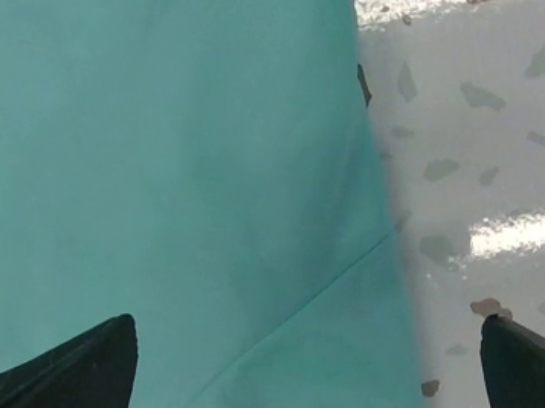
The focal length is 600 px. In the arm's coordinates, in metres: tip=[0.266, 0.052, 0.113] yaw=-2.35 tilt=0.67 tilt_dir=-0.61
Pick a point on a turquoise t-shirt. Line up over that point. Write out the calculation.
Turquoise t-shirt: at (89, 97)
Going straight down, the gripper lands at: (344, 249)
Error right in the picture ~ -0.105 m
Error up in the picture ~ 0.062 m
Picture right, in the arm's axes = (cos(yaw), sin(yaw)) = (cos(-2.35), sin(-2.35)) = (-0.703, -0.711)
Picture up, in the arm's axes = (-sin(yaw), cos(yaw)) = (0.711, -0.703)
Move = error right * picture right + error up * picture up = -0.105 * (-0.703, -0.711) + 0.062 * (0.711, -0.703) = (0.118, 0.031) m
Target = tip + move = (0.266, 0.052) + (0.118, 0.031) = (0.384, 0.083) m
Length of the move = sqrt(0.118**2 + 0.031**2) = 0.122 m
Already lined up (within 0.02 m)? 0.122 >= 0.02, so no
